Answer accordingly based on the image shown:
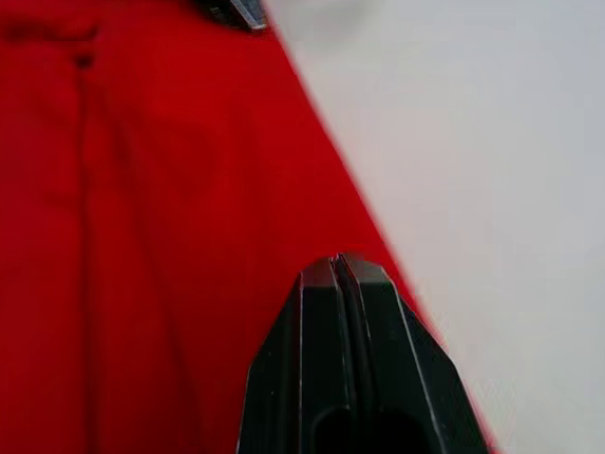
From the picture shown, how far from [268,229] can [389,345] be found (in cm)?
6.1

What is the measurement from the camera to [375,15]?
0.225m

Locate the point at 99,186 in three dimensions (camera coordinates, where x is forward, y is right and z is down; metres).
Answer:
(0.136, -0.066, -0.013)

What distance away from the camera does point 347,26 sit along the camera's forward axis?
212mm

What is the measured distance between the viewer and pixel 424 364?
6.0 cm

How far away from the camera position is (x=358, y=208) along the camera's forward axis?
124mm

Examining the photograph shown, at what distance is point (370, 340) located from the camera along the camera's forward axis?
0.062 meters

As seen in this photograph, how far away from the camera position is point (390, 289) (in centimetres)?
7.0

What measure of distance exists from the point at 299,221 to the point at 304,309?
0.050 metres

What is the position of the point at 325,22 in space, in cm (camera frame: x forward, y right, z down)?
(21.4, 1.2, -10.7)

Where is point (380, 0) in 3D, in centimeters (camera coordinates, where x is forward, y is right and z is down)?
(23.8, 4.6, -13.3)

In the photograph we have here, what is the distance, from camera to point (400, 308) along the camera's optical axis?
6.7 centimetres

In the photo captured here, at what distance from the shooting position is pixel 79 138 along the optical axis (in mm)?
150

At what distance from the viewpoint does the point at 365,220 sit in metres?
0.122
